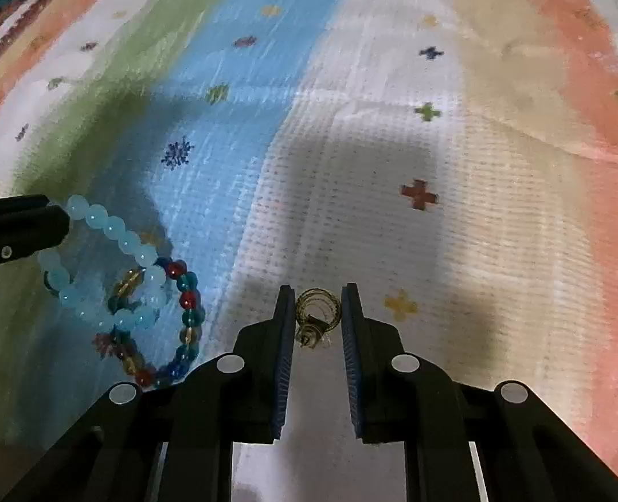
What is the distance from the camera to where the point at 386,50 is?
21.6cm

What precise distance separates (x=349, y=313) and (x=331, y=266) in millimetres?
60

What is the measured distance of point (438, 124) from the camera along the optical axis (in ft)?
0.61

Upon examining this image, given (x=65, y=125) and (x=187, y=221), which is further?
(x=65, y=125)

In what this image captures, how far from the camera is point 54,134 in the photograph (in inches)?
8.67

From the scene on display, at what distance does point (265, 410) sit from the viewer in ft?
0.24

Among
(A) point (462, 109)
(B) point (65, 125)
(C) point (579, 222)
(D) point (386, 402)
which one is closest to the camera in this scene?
(D) point (386, 402)

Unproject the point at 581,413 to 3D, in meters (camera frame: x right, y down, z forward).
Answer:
(0.135, 0.088, 0.125)

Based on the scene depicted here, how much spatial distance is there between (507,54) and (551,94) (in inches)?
1.97

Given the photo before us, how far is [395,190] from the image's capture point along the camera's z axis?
17.5cm

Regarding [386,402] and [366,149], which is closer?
[386,402]

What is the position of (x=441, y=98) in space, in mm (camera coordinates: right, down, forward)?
(83, -94, 194)

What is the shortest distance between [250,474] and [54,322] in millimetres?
138

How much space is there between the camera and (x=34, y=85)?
25.3cm

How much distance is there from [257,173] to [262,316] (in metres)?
0.08

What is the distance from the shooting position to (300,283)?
0.540ft

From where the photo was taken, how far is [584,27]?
22.8 centimetres

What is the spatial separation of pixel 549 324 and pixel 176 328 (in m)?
0.18

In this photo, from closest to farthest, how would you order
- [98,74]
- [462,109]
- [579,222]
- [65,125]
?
[579,222] < [462,109] < [65,125] < [98,74]

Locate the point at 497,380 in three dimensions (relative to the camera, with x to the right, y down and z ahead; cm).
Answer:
(8.5, 6.2, 13.8)

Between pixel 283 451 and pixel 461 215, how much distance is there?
142mm

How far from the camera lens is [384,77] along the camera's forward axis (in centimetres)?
20.6
